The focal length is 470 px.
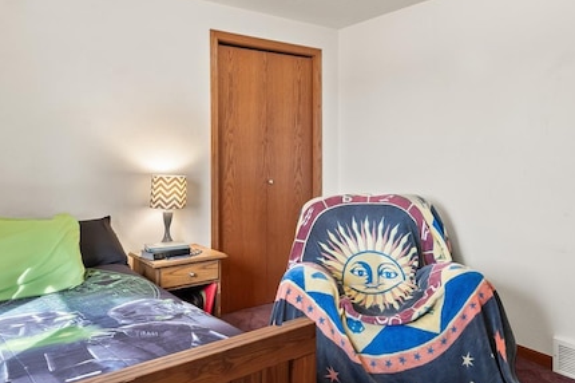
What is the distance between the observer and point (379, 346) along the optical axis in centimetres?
206

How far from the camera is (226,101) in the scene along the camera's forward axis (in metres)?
3.48

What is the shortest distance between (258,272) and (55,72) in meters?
1.90

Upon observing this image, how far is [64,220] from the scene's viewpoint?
8.03ft

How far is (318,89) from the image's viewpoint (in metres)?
3.84

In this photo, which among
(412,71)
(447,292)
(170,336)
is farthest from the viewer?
(412,71)

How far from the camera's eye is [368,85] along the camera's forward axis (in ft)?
11.9

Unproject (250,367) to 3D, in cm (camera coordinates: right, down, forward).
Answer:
(-8, 38, 101)

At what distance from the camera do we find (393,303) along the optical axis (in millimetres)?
2371

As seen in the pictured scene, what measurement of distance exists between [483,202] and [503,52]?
89cm

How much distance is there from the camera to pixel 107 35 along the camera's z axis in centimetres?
296

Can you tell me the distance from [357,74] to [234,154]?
1.17 metres

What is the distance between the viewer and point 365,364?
2.04 m

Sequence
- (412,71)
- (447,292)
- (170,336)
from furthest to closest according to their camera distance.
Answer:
1. (412,71)
2. (447,292)
3. (170,336)

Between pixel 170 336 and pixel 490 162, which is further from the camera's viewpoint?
pixel 490 162

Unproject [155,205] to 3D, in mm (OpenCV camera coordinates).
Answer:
(-783, 87, 2904)

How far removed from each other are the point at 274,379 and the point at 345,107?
120 inches

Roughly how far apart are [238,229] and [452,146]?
1.65 m

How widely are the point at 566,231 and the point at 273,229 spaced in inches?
82.1

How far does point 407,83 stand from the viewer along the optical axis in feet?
10.8

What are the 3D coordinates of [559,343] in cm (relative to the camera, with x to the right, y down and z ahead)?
(146, 81, 238)

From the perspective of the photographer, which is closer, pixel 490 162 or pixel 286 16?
pixel 490 162
